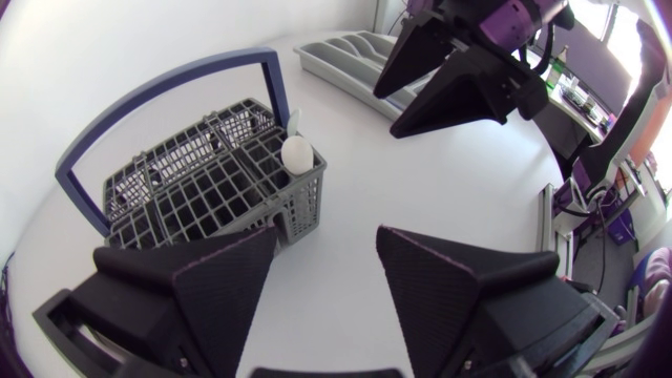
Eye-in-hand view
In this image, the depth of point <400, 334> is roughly 8.5 inches.
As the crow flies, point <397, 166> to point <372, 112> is 5.5 inches.
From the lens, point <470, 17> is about 4.3 inches away.
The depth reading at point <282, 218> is 8.8 inches.
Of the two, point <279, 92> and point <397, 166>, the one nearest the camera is point <279, 92>.
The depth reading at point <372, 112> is 18.1 inches.
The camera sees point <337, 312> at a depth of 9.2 inches.
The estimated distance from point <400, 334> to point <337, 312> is 3.1 inches.
